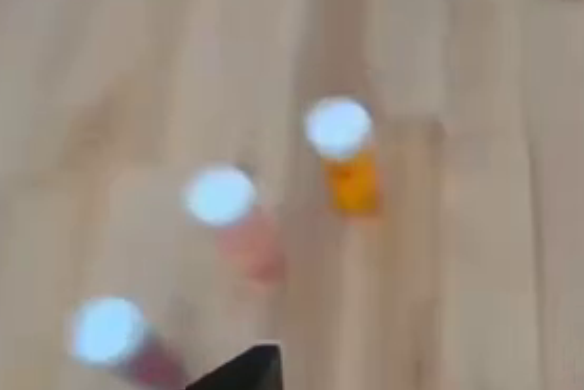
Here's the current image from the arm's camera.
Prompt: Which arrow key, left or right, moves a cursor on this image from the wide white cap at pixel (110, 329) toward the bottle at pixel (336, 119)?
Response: right

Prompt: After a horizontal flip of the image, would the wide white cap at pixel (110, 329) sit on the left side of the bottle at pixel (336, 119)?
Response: no

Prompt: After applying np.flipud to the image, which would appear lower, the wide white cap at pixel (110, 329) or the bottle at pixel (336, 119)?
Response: the bottle

